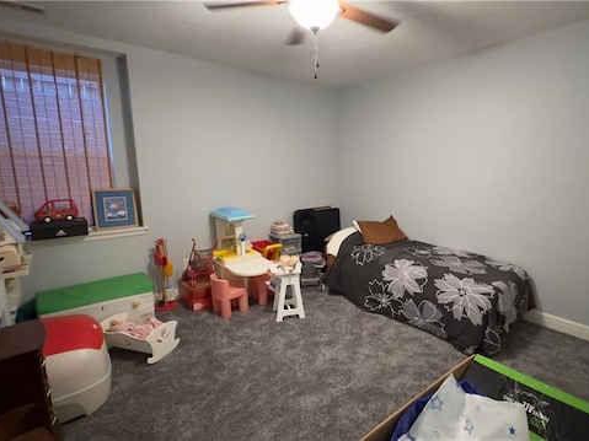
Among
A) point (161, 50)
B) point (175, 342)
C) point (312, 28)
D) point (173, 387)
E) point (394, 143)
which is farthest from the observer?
point (394, 143)

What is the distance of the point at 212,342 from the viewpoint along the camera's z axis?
2.50m

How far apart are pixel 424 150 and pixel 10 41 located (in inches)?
139

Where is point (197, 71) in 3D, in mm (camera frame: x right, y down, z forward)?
(-902, -1419, 3174)

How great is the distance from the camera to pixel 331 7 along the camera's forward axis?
149cm

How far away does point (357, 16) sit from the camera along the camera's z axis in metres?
1.68

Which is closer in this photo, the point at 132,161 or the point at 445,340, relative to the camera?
the point at 445,340

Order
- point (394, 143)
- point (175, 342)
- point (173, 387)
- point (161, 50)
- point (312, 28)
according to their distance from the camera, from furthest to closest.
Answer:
point (394, 143)
point (161, 50)
point (175, 342)
point (173, 387)
point (312, 28)

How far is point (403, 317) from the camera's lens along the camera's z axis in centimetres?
260

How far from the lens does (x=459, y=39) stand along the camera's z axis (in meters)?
2.47

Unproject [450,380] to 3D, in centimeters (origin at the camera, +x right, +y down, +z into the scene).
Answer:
(51, 52, 99)

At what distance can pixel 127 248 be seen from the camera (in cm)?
305

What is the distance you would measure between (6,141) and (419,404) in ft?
10.6

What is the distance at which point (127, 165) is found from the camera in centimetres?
313

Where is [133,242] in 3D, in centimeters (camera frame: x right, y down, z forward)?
(-143, 20, 308)

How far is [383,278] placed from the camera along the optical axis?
9.07 feet

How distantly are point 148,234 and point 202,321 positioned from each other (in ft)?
3.21

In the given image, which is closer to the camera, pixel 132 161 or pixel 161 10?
pixel 161 10

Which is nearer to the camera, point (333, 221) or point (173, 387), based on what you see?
point (173, 387)

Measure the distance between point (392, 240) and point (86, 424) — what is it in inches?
110

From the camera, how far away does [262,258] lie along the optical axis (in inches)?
123

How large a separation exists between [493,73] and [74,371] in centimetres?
363

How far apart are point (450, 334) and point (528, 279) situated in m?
0.90
